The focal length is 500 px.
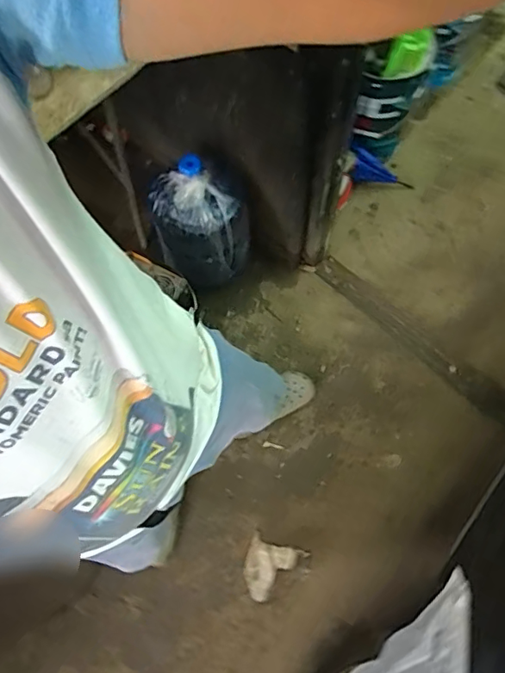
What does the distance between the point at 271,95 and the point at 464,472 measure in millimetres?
1114

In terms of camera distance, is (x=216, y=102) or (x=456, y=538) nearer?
(x=216, y=102)

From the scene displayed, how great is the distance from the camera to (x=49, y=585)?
1.36 m

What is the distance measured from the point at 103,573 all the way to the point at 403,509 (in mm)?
848

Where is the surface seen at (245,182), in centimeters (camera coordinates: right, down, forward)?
(-2.1, -43.9, 143.6)

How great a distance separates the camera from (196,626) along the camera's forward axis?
1.34m

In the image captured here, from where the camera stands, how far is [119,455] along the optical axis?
1.286ft

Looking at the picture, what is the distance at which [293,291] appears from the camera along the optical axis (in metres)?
1.64

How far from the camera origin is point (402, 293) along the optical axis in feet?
5.35

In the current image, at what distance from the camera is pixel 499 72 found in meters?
1.84

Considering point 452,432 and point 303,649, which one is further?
point 452,432

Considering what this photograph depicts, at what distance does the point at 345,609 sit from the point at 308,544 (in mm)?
180

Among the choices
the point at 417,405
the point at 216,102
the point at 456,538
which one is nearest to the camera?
the point at 216,102

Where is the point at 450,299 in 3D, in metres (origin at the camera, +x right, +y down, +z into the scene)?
(0.641, -0.121, 1.633)

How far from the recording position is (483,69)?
5.962ft

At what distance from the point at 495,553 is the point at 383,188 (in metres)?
1.14

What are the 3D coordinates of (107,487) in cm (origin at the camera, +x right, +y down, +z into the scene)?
(-11.7, 12.1, 40.5)

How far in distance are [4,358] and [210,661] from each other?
1343 millimetres

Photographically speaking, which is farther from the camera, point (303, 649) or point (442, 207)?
point (442, 207)

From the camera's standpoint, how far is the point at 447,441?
4.790 ft

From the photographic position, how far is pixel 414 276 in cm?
165.5

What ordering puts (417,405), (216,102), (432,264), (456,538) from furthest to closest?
(432,264)
(417,405)
(456,538)
(216,102)

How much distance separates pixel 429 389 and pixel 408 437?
159 millimetres
